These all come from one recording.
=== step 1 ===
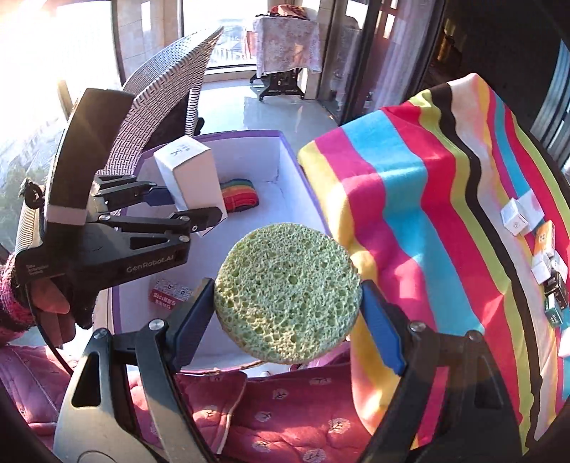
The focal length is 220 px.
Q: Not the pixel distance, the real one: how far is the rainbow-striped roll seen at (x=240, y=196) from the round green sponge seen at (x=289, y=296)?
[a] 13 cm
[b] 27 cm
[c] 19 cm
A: b
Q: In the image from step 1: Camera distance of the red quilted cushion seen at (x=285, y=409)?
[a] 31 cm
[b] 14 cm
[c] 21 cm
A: b
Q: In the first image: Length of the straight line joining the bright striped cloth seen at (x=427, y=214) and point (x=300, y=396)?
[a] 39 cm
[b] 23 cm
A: b
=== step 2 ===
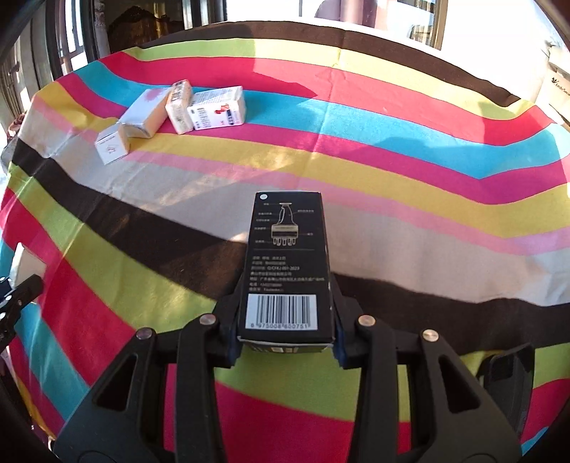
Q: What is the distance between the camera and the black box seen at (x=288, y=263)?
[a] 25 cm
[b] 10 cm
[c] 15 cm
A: b
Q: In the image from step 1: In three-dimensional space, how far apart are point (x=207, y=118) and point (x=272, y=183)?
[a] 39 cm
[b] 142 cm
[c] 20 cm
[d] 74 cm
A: b
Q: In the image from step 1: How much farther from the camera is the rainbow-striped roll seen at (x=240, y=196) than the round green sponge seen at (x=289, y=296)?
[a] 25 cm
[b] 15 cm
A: a
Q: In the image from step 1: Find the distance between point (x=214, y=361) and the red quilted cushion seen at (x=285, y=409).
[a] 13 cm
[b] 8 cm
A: a
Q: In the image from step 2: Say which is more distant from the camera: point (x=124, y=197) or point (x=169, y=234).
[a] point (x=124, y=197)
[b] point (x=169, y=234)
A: a
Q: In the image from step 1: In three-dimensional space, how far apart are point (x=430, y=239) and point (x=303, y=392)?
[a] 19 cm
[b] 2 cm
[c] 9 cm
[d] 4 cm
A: a
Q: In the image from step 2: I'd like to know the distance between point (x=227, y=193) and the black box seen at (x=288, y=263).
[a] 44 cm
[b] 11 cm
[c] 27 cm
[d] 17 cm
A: b
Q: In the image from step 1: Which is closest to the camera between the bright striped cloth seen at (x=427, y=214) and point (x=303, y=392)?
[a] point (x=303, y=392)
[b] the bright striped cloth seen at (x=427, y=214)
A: a
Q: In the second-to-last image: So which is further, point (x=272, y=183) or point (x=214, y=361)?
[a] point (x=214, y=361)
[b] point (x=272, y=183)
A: b
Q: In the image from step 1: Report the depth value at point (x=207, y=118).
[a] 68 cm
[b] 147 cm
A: b
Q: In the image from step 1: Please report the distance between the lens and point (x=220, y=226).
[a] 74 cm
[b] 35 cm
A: b
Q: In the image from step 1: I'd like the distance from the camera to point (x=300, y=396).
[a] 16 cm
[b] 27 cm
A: a
